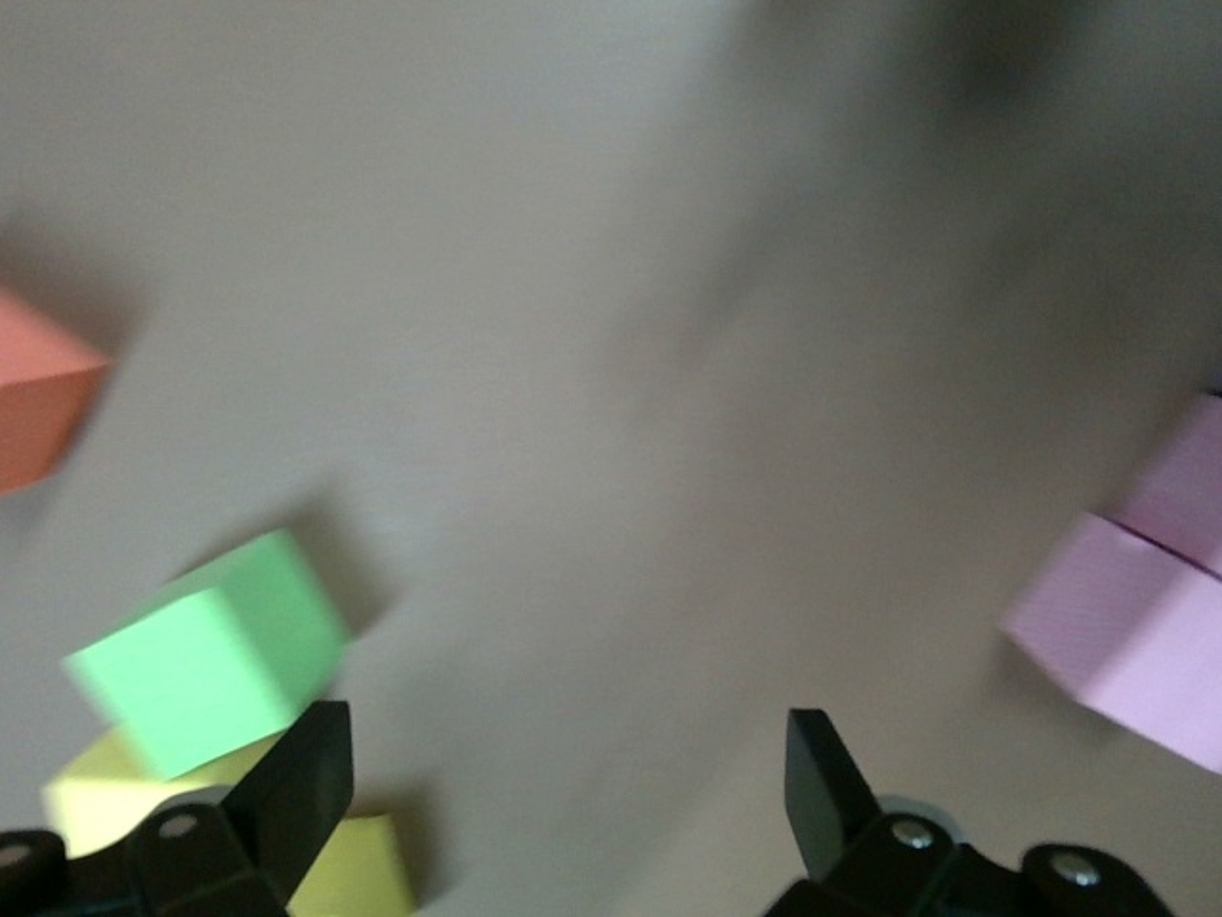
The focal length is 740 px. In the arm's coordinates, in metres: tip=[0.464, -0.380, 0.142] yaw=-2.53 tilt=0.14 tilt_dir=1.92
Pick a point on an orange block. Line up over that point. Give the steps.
Orange block: at (52, 373)
Spot straight below the gripper: (605, 535)
Offset right in the picture ≈ -0.207 m
Offset up in the picture ≈ 0.073 m
Picture right, in the arm's axes = (cos(yaw), sin(yaw)) = (cos(-2.53), sin(-2.53)) = (-0.819, -0.574)
Picture up, in the arm's axes = (-sin(yaw), cos(yaw)) = (0.574, -0.819)
Move = offset right · picture right + offset up · picture up = -0.207 · (-0.819, -0.574) + 0.073 · (0.574, -0.819) = (0.211, 0.059) m
Goal = tip + move = (0.464, -0.380) + (0.211, 0.059) = (0.675, -0.321) m
Length of the move = √(0.211² + 0.059²) = 0.219 m
Already lined up (within 0.02 m)? 0.219 ≥ 0.02, so no
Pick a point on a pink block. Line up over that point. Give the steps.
Pink block: at (1117, 619)
Spot straight below the gripper: (605, 535)
Offset right in the picture ≈ 0.184 m
Offset up in the picture ≈ -0.017 m
Picture right, in the arm's axes = (cos(yaw), sin(yaw)) = (cos(-2.53), sin(-2.53)) = (-0.819, -0.574)
Picture up, in the arm's axes = (-sin(yaw), cos(yaw)) = (0.574, -0.819)
Move = offset right · picture right + offset up · picture up = 0.184 · (-0.819, -0.574) + (-0.017) · (0.574, -0.819) = (-0.160, -0.092) m
Goal = tip + move = (0.464, -0.380) + (-0.160, -0.092) = (0.304, -0.472) m
Length of the move = √((-0.160)² + (-0.092)²) = 0.185 m
Already lined up (within 0.02 m)? 0.185 ≥ 0.02, so no
